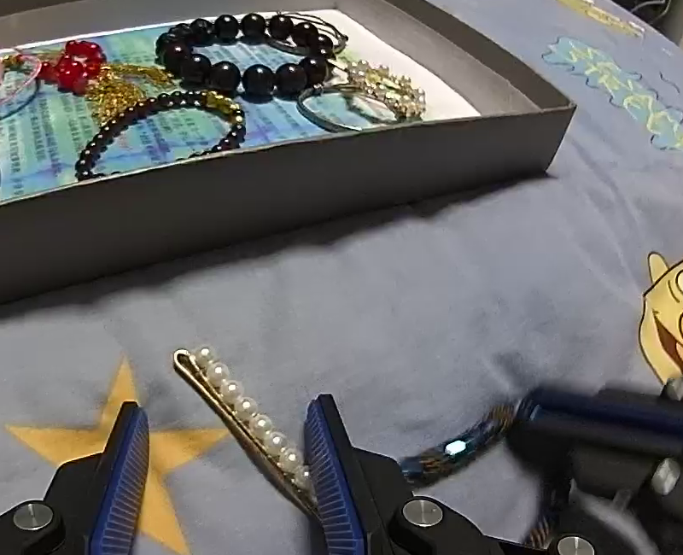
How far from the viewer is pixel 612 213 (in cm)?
22.2

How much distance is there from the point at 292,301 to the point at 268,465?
0.155 feet

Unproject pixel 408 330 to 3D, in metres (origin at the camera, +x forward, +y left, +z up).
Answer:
(0.150, -0.019, -0.015)

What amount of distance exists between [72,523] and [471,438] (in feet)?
0.326

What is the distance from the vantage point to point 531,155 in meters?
0.207

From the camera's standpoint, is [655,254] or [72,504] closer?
[72,504]

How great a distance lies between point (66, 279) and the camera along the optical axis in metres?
0.127

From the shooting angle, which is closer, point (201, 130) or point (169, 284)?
point (169, 284)

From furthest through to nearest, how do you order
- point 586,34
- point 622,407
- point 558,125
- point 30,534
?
point 586,34 > point 558,125 > point 622,407 > point 30,534

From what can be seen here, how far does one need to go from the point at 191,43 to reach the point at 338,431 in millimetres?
218

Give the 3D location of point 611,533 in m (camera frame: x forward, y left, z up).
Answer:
(0.131, -0.086, -0.074)

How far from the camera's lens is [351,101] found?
23.4cm

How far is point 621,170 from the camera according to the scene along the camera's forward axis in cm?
25.3

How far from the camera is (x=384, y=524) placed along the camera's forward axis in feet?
0.256

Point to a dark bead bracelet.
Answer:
[248,56]

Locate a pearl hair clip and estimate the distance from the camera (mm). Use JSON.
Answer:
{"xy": [243, 410], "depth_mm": 122}

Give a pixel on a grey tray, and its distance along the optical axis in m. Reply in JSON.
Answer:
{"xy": [162, 227], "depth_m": 0.133}

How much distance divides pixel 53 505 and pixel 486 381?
4.56 inches

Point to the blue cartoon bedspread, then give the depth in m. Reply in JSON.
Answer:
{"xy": [400, 285], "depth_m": 0.159}

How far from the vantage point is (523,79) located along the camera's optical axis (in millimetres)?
226

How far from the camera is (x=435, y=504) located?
0.267 feet
